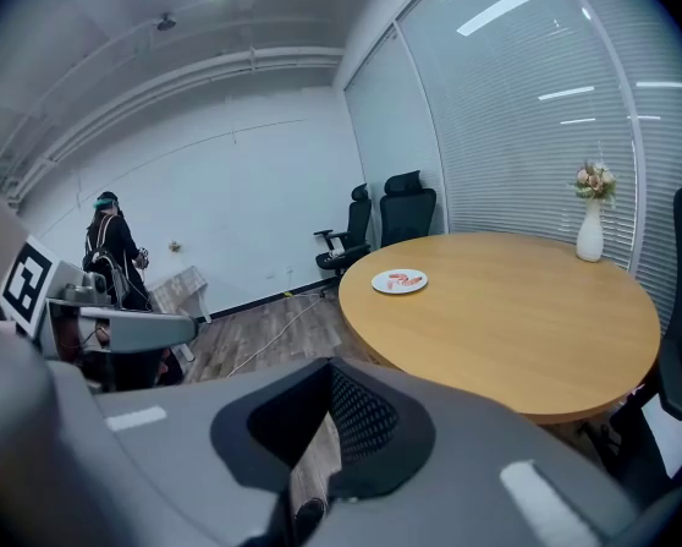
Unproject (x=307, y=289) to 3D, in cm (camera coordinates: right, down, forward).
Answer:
(-41.9, 20.1, 226.9)

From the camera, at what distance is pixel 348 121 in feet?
5.57

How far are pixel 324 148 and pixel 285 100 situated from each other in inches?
29.64

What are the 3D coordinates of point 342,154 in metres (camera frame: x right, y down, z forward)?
(0.035, -1.388, 1.925)

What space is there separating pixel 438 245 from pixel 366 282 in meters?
0.43

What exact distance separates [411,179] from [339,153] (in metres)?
1.15

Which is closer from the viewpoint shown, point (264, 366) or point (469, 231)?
point (469, 231)

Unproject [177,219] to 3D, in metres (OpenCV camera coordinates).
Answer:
(-1.795, -0.587, 1.555)

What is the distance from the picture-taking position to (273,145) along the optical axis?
1687 mm

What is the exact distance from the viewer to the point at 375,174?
66.64 inches

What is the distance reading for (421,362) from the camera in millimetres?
238

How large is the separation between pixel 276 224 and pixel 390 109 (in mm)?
1573

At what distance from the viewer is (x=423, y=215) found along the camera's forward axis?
3.866ft

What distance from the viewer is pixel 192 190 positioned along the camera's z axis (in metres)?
1.53

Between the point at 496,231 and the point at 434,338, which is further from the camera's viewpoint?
the point at 496,231

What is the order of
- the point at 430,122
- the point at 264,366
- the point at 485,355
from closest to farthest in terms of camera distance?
the point at 485,355
the point at 430,122
the point at 264,366

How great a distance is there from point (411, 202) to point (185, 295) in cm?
216.6

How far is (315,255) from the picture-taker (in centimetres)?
219.3

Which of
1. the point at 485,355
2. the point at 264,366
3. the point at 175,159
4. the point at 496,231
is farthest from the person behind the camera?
the point at 175,159

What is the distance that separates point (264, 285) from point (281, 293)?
0.23 meters

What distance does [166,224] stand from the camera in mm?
1520

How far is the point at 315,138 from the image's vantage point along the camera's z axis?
5.896 feet

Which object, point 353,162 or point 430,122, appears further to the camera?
point 353,162
